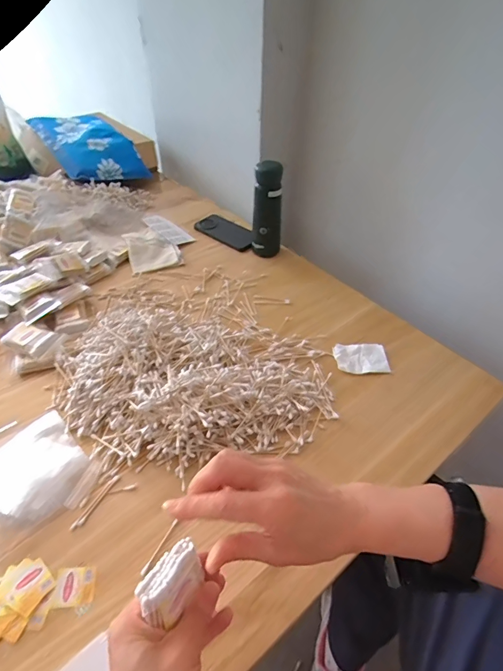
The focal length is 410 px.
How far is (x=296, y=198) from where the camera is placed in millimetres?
908

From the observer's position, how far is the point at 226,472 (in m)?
0.288

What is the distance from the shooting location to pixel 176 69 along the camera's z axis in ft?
3.148

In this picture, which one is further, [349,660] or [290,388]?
[349,660]

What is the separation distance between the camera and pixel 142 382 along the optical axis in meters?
0.584

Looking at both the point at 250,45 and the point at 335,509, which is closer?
the point at 335,509

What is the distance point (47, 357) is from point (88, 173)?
20.84 inches

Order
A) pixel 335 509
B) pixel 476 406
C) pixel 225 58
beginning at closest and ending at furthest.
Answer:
pixel 335 509
pixel 476 406
pixel 225 58

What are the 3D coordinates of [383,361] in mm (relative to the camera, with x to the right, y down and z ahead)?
(211, 42, 646)

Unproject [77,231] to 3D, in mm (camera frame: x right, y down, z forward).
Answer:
(-377, -224, 883)

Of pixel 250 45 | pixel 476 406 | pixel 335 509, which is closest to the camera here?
pixel 335 509

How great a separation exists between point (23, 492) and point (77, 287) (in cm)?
39.2

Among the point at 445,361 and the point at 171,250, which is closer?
the point at 445,361

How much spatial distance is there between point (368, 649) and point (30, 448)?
0.606 m

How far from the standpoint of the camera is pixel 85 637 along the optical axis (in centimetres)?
41.2

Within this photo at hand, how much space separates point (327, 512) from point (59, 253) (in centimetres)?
71.8

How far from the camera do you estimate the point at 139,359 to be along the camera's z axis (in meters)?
0.612

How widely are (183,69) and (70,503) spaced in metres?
0.927

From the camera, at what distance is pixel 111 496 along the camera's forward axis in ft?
1.686

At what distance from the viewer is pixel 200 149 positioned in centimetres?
102.2

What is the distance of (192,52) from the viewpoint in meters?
0.898

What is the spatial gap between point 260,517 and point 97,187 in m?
0.912

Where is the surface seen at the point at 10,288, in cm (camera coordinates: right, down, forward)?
(-42.2, -8.2, 71.5)
